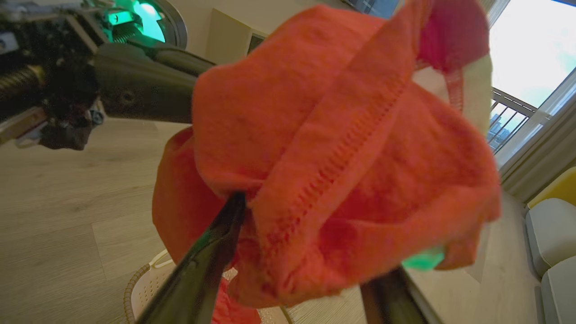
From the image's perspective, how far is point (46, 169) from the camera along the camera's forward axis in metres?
0.64

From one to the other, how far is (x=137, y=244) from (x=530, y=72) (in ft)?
14.36

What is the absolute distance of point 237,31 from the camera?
1110 mm

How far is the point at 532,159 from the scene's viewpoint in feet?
8.55

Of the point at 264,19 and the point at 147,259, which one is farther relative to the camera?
the point at 264,19

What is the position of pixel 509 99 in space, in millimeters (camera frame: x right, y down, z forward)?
(2993, -844, 2882)

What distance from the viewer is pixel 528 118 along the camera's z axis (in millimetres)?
2767

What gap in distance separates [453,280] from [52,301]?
1355mm

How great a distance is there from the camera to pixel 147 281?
0.45 m

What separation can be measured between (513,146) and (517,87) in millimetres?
814

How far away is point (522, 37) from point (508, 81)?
0.58m

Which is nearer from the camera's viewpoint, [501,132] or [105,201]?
[105,201]

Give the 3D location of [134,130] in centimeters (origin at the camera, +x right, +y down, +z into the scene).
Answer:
(-65.8, -13.5, 94.7)

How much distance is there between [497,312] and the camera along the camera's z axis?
90.7cm

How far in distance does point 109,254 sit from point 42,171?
36.9 centimetres

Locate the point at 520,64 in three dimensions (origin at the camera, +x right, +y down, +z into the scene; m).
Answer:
(3.069, -1.286, 2.772)

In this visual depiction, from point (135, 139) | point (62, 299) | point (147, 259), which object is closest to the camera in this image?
point (62, 299)

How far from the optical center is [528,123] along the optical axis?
269.0 centimetres

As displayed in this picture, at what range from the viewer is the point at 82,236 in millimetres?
539

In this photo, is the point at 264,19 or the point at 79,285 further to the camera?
the point at 264,19

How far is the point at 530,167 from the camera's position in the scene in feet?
8.57

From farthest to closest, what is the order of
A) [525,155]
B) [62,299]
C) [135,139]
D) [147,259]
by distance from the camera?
[525,155], [135,139], [147,259], [62,299]

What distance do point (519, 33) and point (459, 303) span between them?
12.310ft
